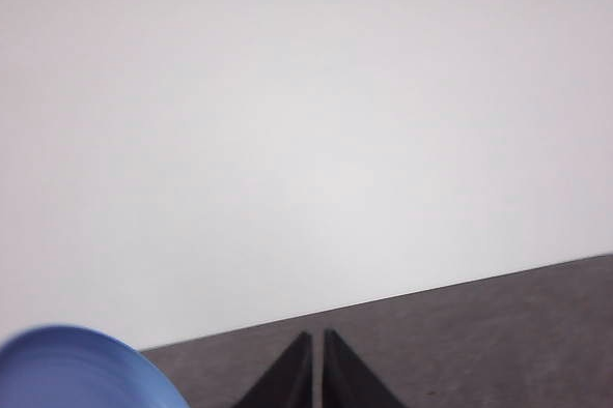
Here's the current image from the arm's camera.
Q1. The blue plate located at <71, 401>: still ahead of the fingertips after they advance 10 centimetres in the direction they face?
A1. Yes

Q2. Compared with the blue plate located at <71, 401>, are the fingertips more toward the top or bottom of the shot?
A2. Top

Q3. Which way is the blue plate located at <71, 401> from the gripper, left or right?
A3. left

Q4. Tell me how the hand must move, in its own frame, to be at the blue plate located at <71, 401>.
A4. 18.9 centimetres left, 17.9 centimetres down, 18.7 centimetres forward

